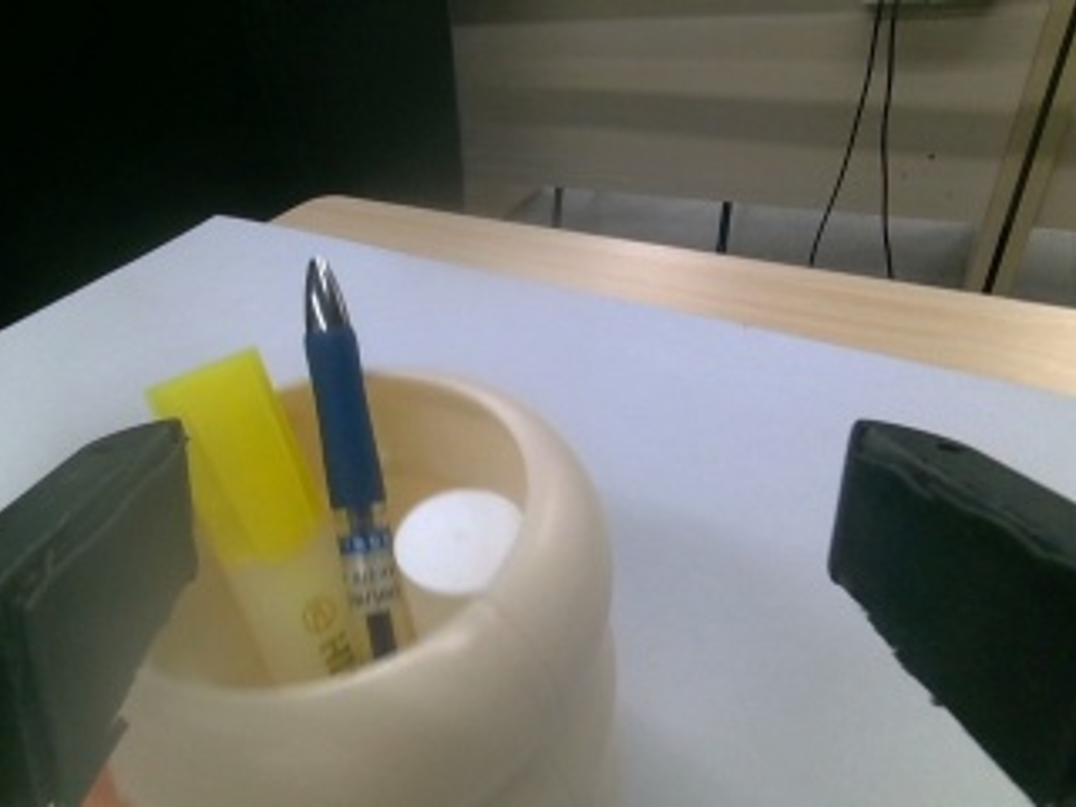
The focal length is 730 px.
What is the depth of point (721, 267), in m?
0.414
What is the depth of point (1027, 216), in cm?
116.4
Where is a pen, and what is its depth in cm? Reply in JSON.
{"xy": [331, 344], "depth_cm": 14.1}
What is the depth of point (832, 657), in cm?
19.6
